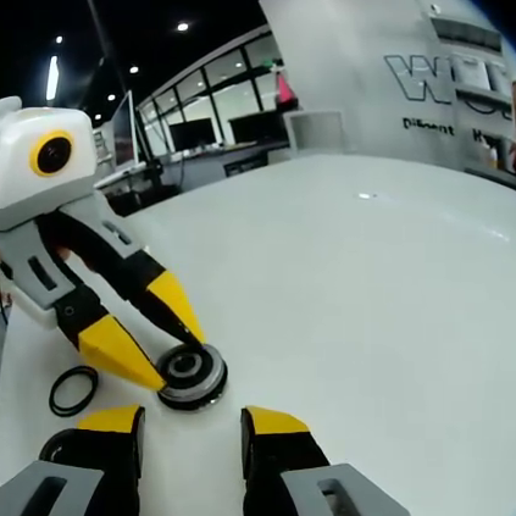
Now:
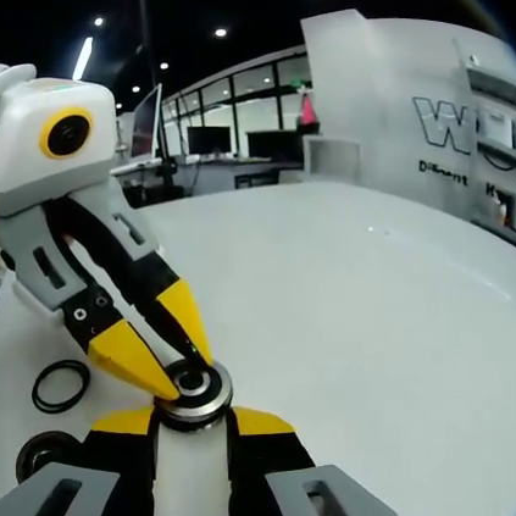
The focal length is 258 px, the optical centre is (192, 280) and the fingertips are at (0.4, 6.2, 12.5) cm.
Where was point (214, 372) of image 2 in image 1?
[205, 353]
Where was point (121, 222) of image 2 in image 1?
[109, 229]
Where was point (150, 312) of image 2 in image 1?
[144, 305]
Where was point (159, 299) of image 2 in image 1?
[150, 290]
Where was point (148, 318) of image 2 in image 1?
[143, 311]
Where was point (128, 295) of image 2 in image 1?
[122, 293]
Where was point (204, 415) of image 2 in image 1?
[197, 393]
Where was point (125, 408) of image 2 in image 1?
[114, 405]
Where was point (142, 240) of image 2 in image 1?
[129, 241]
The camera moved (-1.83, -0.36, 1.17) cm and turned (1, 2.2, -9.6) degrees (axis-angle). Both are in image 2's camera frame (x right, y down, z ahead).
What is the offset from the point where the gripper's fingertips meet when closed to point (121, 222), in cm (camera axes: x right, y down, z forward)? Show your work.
Match in image 1: (109, 229)
Lens distortion: too large to triangulate
Estimated depth ≈ 14.3 cm
Right of the camera ≈ -4.1 cm
Down from the camera ≈ -3.3 cm
Offset = (right, down, depth) − fingertips = (-4.1, -3.3, 14.3) − (0.4, 6.2, 12.5) = (-4.5, -9.5, 1.8) cm
Would closing now pinch that exact spot? no
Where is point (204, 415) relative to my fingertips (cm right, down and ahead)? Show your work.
Match in image 1: (197, 393)
Lens distortion: significant, but it mostly cancels in the depth
Without the rotation = (197, 393) rotated by (-1, -2.2, 9.6) degrees = (168, 397)
Disparity in x = 168 − 204 = -36 px
Pixels from centre = 168 − 192 = -24 px
Depth = (focal length × move right − pixels from centre × move ahead) / disparity = (258 × (-1.83) − (-24) × 1.17) / (-36) = (-472.14 − (-28.08)) / (-36) = -444.06 / (-36) = 12.3 cm
Right of the camera ≈ 0.7 cm
Down from the camera ≈ 7.1 cm
Offset = (right, down, depth) − fingertips = (0.7, 7.1, 12.3) − (0.4, 6.2, 12.5) = (0.3, 0.9, -0.2) cm
Would closing now pinch that exact spot? yes
